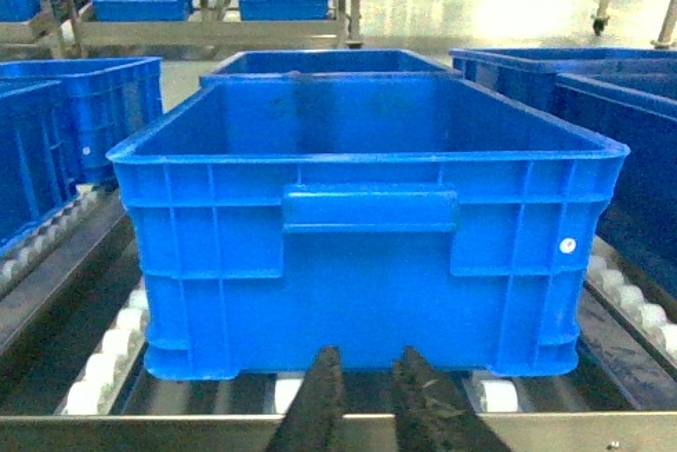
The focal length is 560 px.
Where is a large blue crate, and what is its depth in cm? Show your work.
Location: (370, 214)
Endpoints: (136, 227), (595, 223)
Span in the image = √((595 − 136)² + (227 − 223)²) = 459 px
True span ≈ 29.0 cm
Depth = focal length × true span / span in the image = 560 × 29.0 / 459 = 35.4 cm
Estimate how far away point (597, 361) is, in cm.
40.1
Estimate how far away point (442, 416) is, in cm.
7.6
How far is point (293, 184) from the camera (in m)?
0.331
